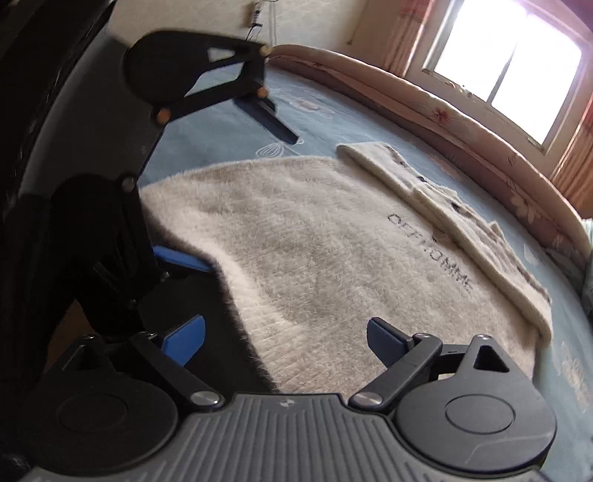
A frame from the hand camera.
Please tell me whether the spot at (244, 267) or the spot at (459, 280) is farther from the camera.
spot at (459, 280)
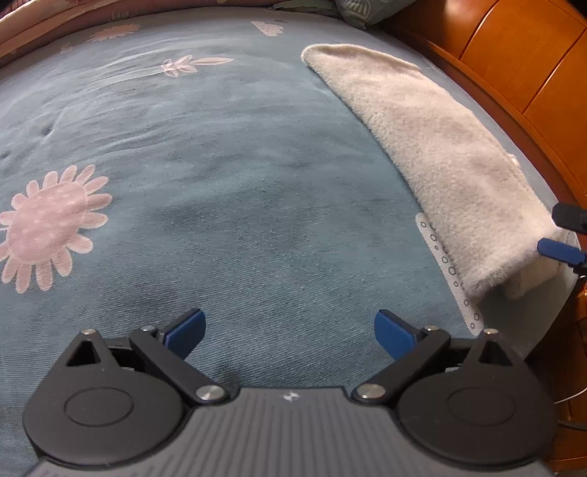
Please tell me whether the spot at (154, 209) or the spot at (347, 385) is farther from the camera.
spot at (154, 209)
